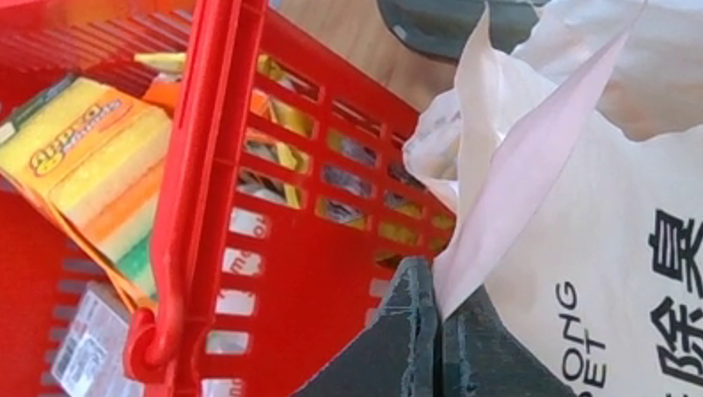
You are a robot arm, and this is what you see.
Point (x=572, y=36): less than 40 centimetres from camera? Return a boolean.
true
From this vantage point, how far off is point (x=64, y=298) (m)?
Roughly 0.550 metres.
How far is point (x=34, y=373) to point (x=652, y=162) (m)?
0.470 metres or so.
